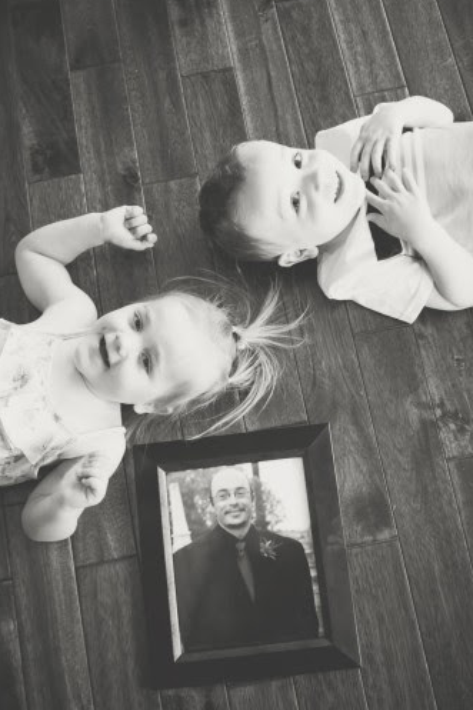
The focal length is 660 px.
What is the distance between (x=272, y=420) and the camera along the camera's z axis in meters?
1.15

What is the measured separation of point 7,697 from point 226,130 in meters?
1.06

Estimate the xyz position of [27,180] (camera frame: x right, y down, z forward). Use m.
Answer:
(-0.40, -0.34, 1.28)

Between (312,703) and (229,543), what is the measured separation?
0.28 metres

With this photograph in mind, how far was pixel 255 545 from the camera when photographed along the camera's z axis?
3.59 feet

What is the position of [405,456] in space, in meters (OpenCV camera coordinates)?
(0.29, 0.17, 1.14)

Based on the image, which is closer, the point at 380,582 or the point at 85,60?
the point at 380,582

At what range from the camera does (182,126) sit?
1.30 metres

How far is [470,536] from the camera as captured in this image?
110 centimetres

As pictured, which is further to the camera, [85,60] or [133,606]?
[85,60]

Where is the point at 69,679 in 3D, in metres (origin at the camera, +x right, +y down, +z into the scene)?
(-0.26, 0.51, 1.04)

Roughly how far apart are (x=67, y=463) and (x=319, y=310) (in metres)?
0.51

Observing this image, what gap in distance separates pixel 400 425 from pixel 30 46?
3.46 ft

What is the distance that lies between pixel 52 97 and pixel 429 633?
3.96 feet

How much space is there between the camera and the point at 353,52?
4.39 feet

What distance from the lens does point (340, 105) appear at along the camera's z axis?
1305mm

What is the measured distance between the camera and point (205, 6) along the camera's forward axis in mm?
1373

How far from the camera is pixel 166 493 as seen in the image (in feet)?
3.64

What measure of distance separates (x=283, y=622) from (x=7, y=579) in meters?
0.46

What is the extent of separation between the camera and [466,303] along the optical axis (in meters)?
1.16
